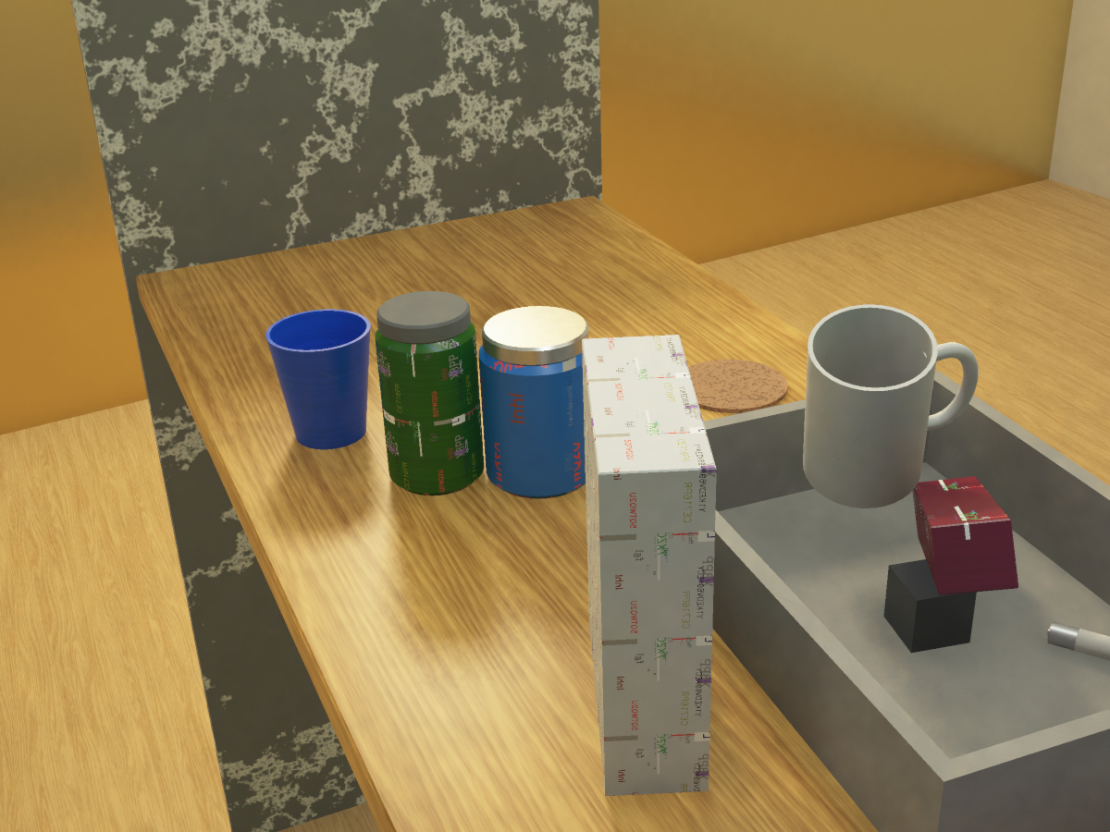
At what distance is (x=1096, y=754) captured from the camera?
0.69 metres

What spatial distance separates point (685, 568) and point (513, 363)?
0.34m

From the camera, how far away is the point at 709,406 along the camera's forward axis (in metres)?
1.17

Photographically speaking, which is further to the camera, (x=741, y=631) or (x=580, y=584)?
(x=580, y=584)

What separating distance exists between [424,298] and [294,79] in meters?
0.55

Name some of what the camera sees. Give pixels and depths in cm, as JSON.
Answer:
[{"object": "mug", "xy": [874, 423], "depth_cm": 86.3}, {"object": "battery", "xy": [1079, 640], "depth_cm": 84.8}]

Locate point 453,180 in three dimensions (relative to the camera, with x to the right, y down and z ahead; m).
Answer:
(-0.119, -0.276, 1.600)

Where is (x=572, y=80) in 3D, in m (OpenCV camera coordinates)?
(0.020, -0.395, 1.608)

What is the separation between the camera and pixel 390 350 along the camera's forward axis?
1001 millimetres

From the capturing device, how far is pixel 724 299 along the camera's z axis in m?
1.38

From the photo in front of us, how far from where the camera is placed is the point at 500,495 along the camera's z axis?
105.3 centimetres

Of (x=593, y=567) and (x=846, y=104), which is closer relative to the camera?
(x=593, y=567)

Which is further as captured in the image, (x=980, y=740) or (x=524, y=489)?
(x=524, y=489)

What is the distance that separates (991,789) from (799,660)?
0.456 feet

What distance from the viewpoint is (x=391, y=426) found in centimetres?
103.6

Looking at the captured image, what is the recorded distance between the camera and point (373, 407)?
1194mm

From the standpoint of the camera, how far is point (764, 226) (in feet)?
12.48

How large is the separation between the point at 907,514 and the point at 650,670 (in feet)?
1.18
